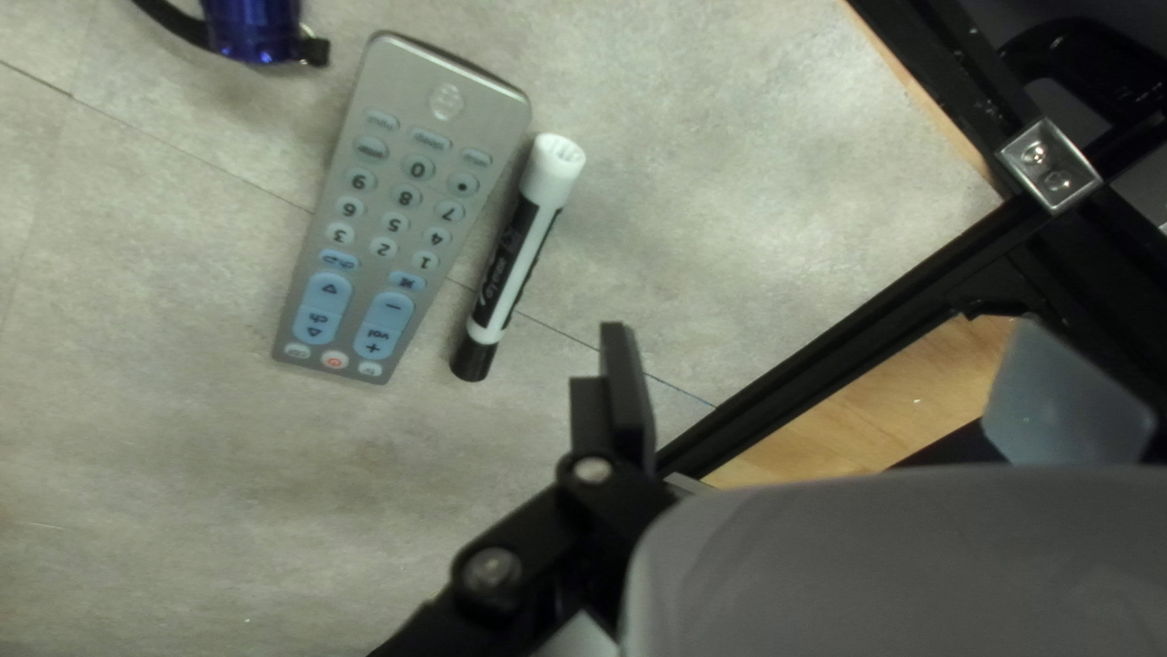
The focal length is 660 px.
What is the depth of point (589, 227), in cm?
25.7
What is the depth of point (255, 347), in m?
0.289
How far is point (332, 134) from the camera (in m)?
0.220
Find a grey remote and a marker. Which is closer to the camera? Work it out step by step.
Grey remote: at (435, 119), depth ≈ 18.9 cm
Marker: at (557, 160), depth ≈ 21.6 cm
Compare the depths: 18.9 < 21.6
Answer: grey remote
